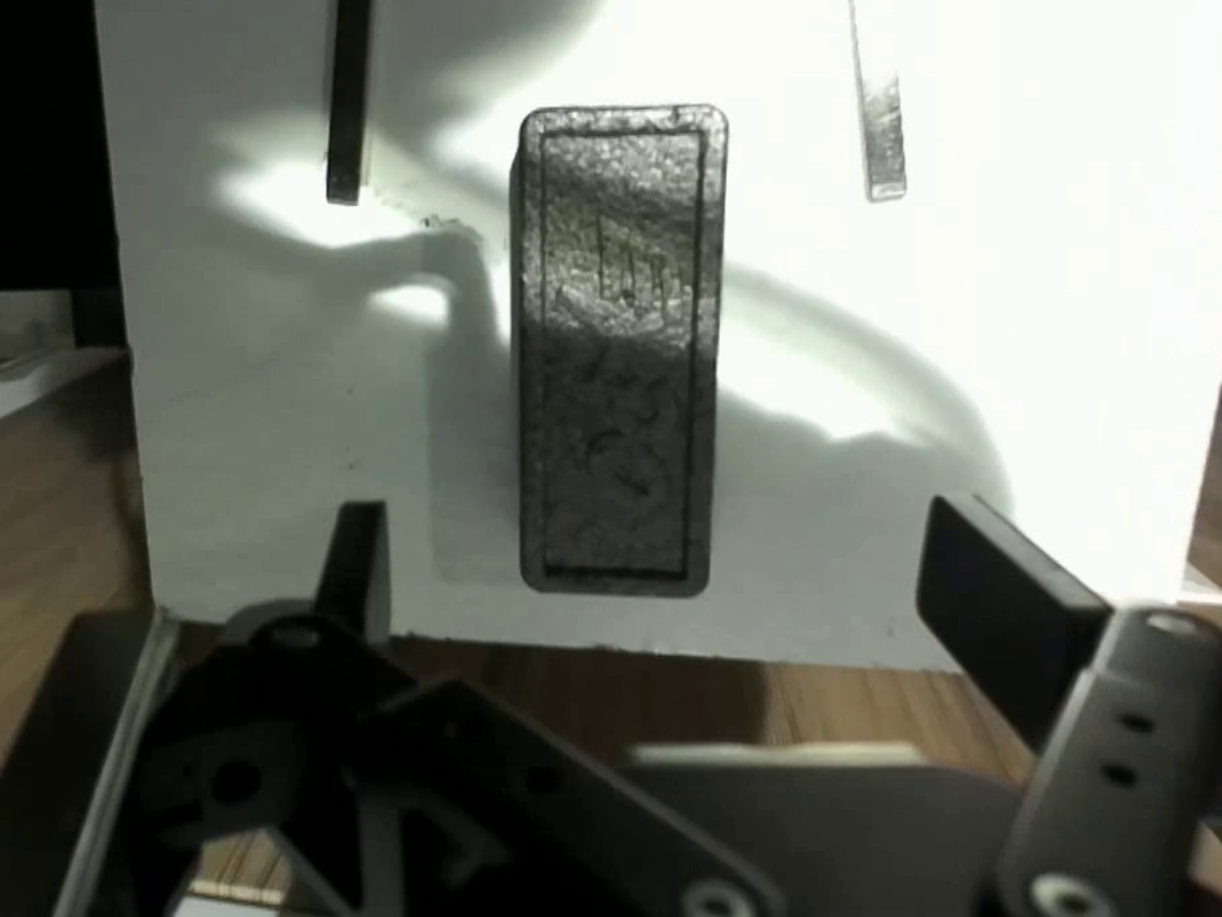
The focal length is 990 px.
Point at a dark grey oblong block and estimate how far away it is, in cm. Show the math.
Location: (618, 353)
Edges: (604, 593), (621, 107)
Apparent size = sqrt((621 - 604)^2 + (593 - 107)^2) = 486 px
True size ≈ 13.2 cm
Distance = focal length * true size / apparent size = 990 * 13.2 / 486 = 26.9 cm
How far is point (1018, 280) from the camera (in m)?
0.254
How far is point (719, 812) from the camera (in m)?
0.083
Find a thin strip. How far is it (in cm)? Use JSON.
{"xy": [350, 89], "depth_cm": 27.9}
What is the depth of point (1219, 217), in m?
0.240
